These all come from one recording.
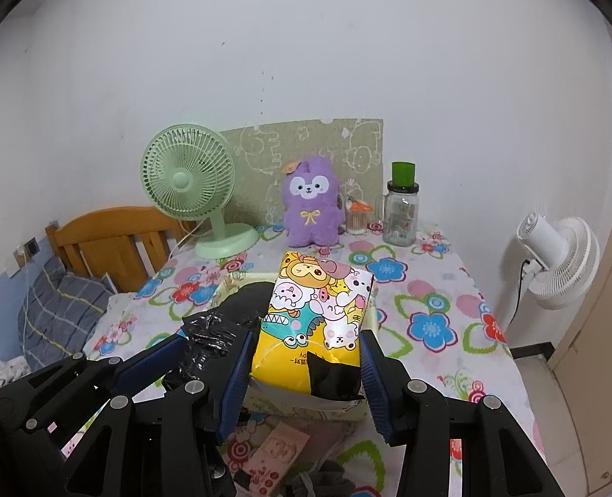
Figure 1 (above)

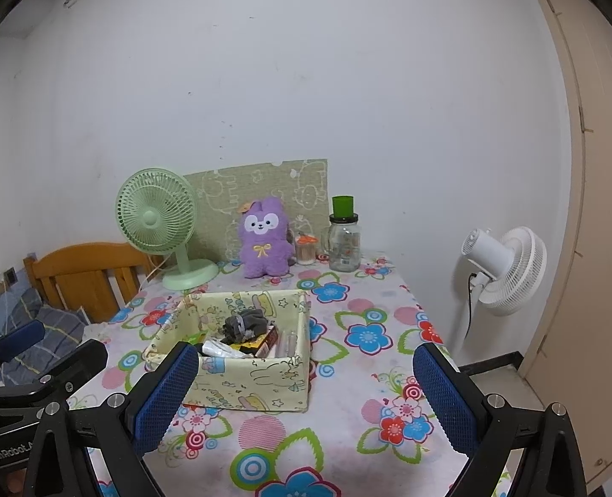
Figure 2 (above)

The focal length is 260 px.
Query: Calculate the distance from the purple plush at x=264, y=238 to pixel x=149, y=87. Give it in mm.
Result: 637
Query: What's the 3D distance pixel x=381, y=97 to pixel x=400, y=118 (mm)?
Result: 84
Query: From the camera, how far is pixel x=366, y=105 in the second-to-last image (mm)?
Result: 570
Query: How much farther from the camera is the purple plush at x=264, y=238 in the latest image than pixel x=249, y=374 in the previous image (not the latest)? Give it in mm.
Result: 565
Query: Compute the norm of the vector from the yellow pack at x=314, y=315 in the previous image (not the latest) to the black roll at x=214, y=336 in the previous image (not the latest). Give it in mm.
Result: 61
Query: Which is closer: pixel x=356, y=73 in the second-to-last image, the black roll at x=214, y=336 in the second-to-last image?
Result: black roll at x=214, y=336 in the second-to-last image
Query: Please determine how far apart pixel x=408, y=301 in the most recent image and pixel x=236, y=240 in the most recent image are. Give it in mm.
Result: 531
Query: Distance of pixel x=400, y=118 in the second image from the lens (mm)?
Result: 666
